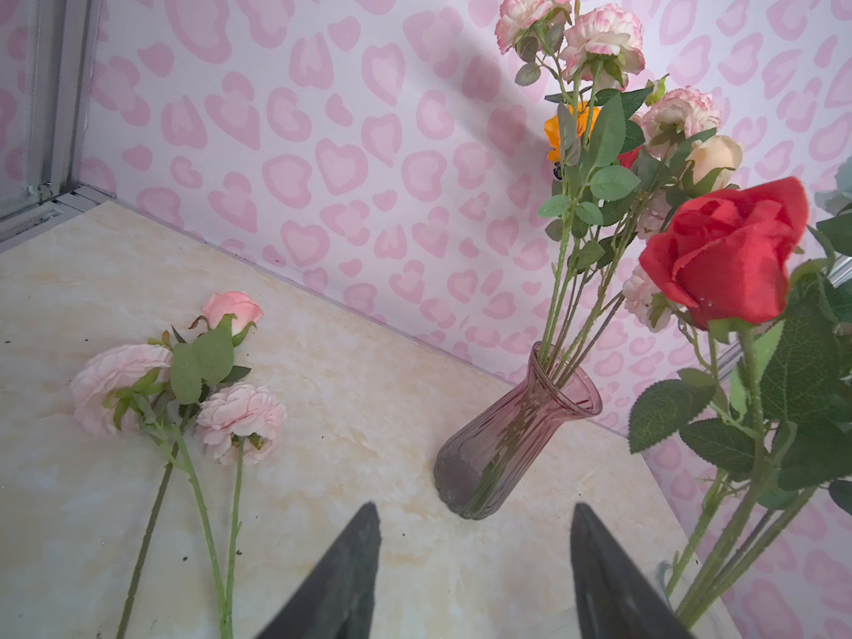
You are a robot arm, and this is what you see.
**Looking from the camera, on which side of the purple vase would you find the pink rose at (x=118, y=367), left or right?**
left

**If the gripper was sweeping rightward in the camera view to line up with the pink rose at (x=118, y=367) and stopped now, which describes its error, overshot or stopped short?**
overshot

**Subtracting the camera distance of the purple vase from that of the pink rose at (x=118, y=367), is the result positive or negative?**
negative

**Flicking between left and right images of a stereo camera here, which would appear to jump less: the pink rose at (x=118, y=367) or the purple vase?**
the purple vase

